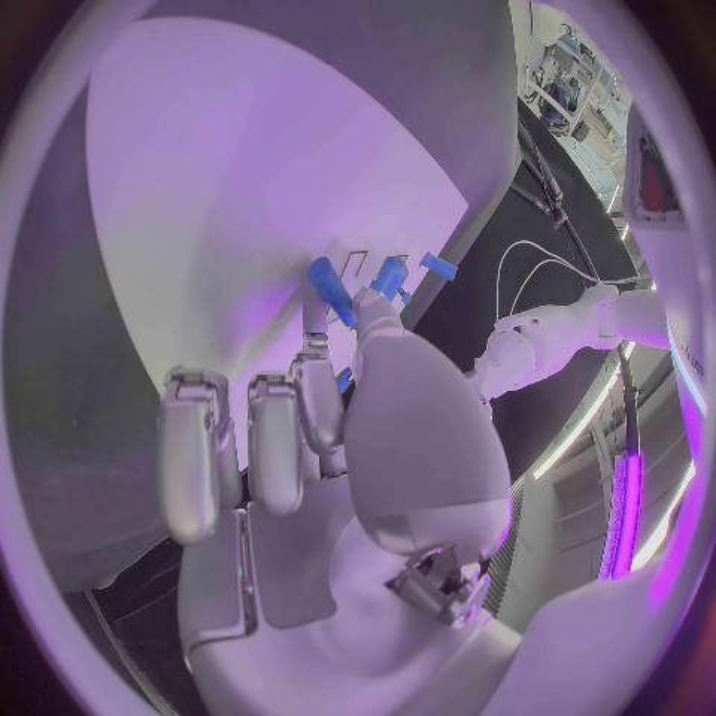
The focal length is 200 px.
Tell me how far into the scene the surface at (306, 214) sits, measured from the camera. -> approximately 8 centimeters
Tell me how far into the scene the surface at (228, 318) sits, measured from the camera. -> approximately 9 centimeters
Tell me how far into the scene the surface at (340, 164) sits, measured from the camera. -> approximately 8 centimeters
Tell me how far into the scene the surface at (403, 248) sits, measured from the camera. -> approximately 18 centimeters
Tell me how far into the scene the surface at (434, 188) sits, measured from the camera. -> approximately 15 centimeters
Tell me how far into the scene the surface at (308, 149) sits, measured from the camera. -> approximately 6 centimeters
